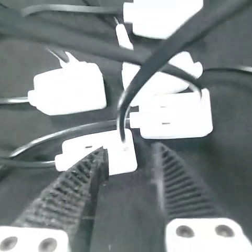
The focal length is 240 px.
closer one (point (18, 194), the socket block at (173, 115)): The socket block at (173, 115).
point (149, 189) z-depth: 17.1 cm.
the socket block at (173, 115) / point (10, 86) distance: 13.1 cm.
